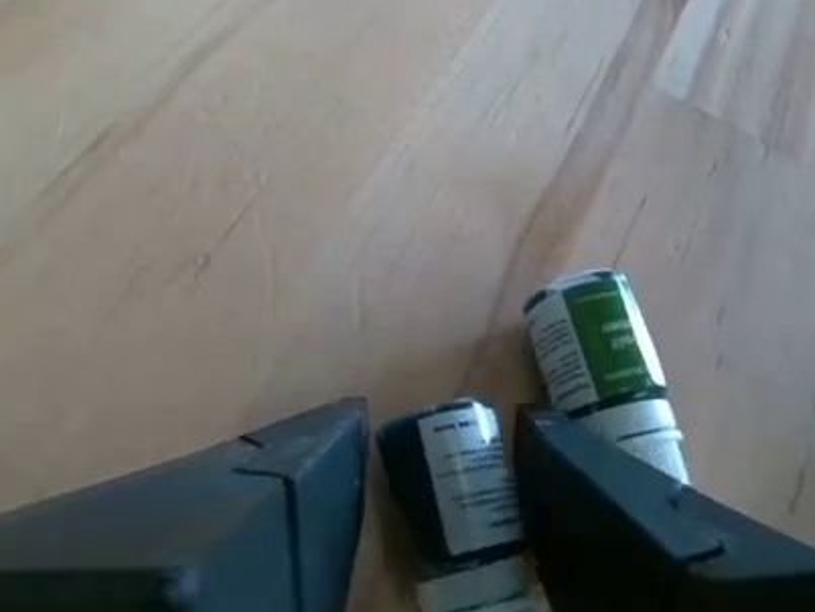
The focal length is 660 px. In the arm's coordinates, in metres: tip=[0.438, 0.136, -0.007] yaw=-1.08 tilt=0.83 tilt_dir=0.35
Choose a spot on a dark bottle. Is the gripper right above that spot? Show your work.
Dark bottle: at (459, 481)
Going straight down, the gripper lands at: (450, 425)
Offset right in the image ~ -0.003 m
Offset up in the image ~ -0.012 m
Image right, in the arm's axes = (cos(yaw), sin(yaw)) = (cos(-1.08), sin(-1.08)) = (0.471, -0.882)
Image up, in the arm's axes = (-sin(yaw), cos(yaw)) = (0.882, 0.471)
Move = offset right * image right + offset up * image up = -0.003 * (0.471, -0.882) + (-0.012) * (0.882, 0.471) = (-0.012, -0.003) m
New position = tip + move = (0.438, 0.136) + (-0.012, -0.003) = (0.426, 0.133) m
Distance to move = sqrt((-0.012)**2 + (-0.003)**2) = 0.012 m
Lined up (within 0.02 m)? 0.012 < 0.02, so yes
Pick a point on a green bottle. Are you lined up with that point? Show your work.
Green bottle: at (609, 355)
Going straight down, the gripper lands at: (450, 425)
Offset right in the image ~ 0.021 m
Offset up in the image ~ 0.007 m
Image right, in the arm's axes = (cos(yaw), sin(yaw)) = (cos(-1.08), sin(-1.08)) = (0.471, -0.882)
Image up, in the arm's axes = (-sin(yaw), cos(yaw)) = (0.882, 0.471)
Move = offset right * image right + offset up * image up = 0.021 * (0.471, -0.882) + 0.007 * (0.882, 0.471) = (0.016, -0.015) m
New position = tip + move = (0.438, 0.136) + (0.016, -0.015) = (0.454, 0.121) m
Distance to move = sqrt(0.016**2 + (-0.015)**2) = 0.022 m
Lined up (within 0.02 m)? 0.022 >= 0.02, so no
